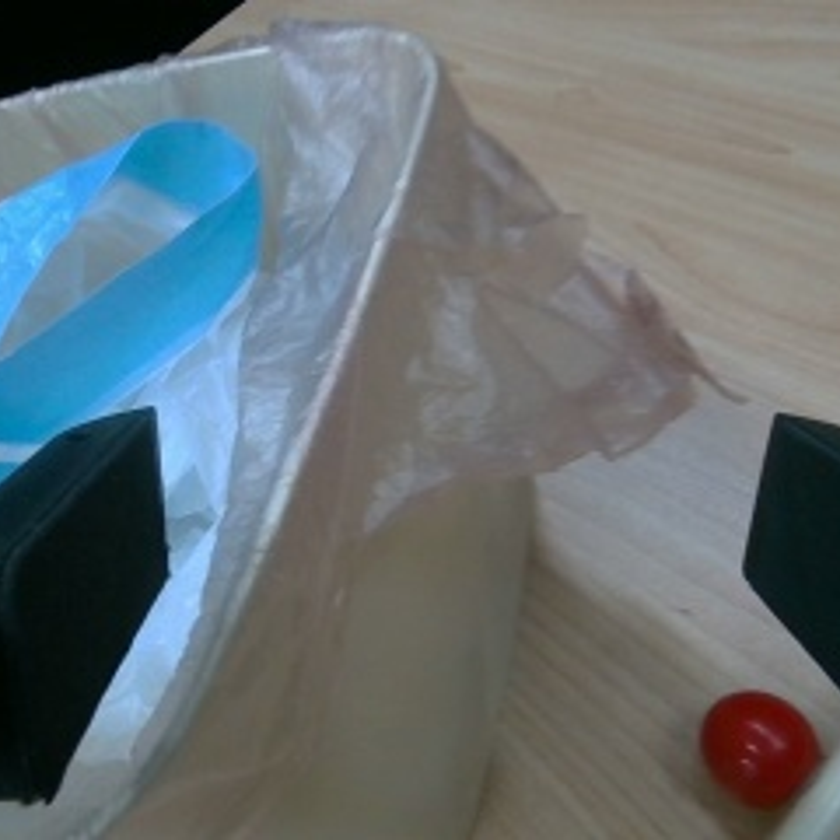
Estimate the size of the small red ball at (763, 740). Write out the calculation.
Physical size ≈ 2.4 cm
Endpoints: (721, 784), (797, 707)
Size in pixels = √((797 − 721)² + (784 − 707)²) = 108 px
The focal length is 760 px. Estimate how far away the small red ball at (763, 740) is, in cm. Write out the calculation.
Distance = focal length × physical size / size in pixels = 760 × 2.4 / 108 = 16.9 cm
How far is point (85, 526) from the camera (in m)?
0.08
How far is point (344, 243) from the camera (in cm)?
12.4
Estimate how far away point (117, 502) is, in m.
0.08
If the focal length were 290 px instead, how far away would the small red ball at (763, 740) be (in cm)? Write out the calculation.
Distance = focal length × physical size / size in pixels = 290 × 2.4 / 108 = 6.4 cm
